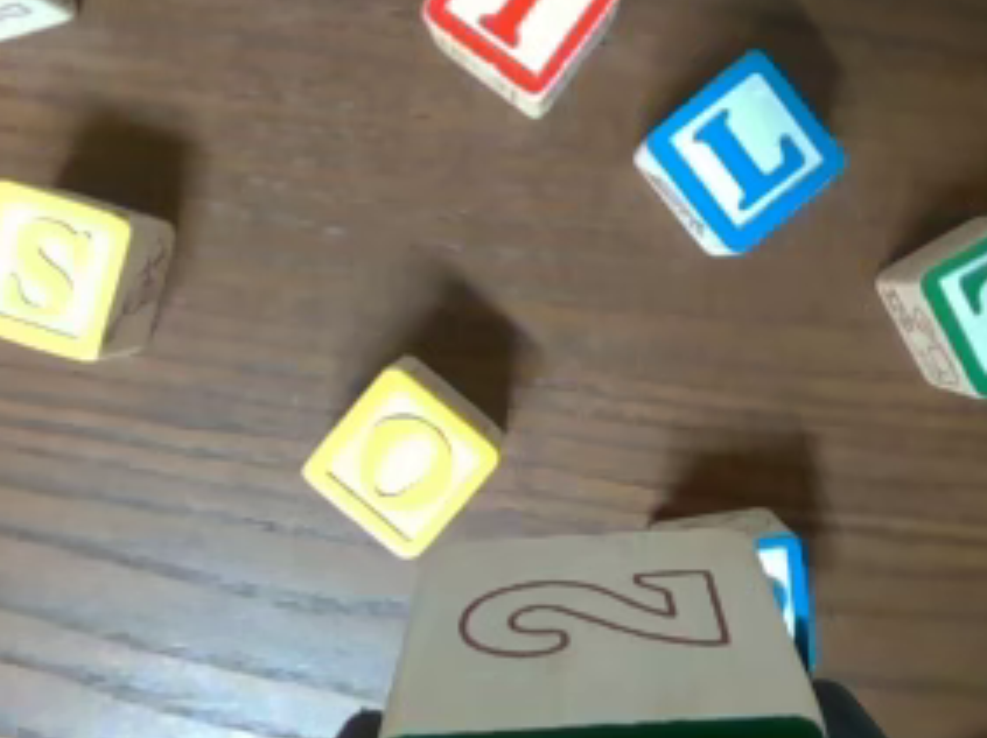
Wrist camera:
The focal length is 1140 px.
Question: Not the length, the width: how wide is the yellow lettered cube at pixel (404,459) in mm?
Answer: 29

Question: Compute the depth of the yellow lettered cube at pixel (404,459) in camera coordinates. I need it in mm.
Answer: 228

Question: check: width of the blue-edged cube at pixel (736,162) < 60 mm?
Answer: Yes.

